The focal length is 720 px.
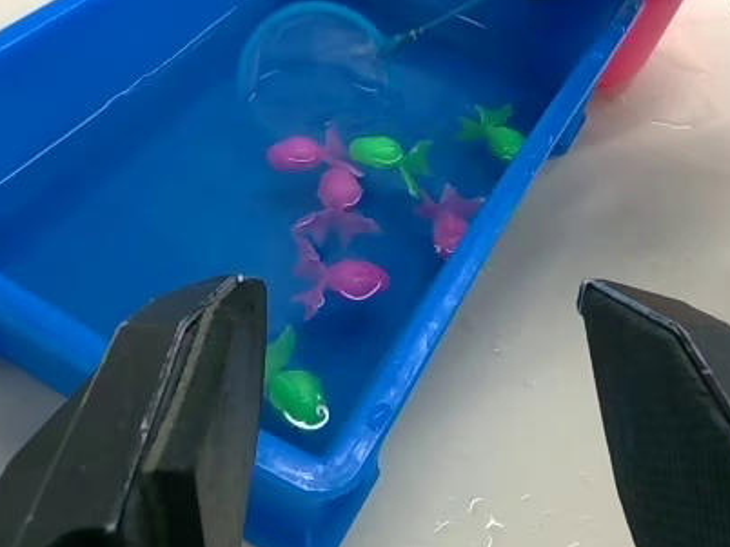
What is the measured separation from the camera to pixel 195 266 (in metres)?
0.28

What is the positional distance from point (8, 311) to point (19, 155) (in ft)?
0.39

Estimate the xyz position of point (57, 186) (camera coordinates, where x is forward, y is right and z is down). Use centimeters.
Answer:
(29.5, -12.4, -3.5)

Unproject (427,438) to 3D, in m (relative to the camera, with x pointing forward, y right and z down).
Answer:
(0.264, 0.023, 0.061)

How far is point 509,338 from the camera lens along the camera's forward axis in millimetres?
291

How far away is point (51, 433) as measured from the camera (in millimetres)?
63

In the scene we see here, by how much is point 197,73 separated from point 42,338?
0.20 metres

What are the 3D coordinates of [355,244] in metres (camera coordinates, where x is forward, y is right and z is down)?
(0.292, -0.004, -0.012)

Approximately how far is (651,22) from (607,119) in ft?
0.20

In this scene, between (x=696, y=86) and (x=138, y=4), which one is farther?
(x=696, y=86)

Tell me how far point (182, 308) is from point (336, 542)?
177mm

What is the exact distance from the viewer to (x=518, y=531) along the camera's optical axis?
0.817 ft

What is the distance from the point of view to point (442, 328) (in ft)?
0.68

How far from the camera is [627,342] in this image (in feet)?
0.27

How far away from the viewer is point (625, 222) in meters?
0.35

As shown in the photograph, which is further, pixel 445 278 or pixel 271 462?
pixel 445 278

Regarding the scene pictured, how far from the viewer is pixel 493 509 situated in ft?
0.83

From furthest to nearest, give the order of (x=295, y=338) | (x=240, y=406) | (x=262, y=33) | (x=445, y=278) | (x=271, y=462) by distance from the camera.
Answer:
(x=262, y=33) → (x=295, y=338) → (x=445, y=278) → (x=271, y=462) → (x=240, y=406)

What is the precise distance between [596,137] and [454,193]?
12.1 centimetres

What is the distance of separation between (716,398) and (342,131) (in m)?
0.29

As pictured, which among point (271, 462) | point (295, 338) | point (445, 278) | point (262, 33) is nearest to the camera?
point (271, 462)

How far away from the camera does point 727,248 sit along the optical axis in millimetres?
353
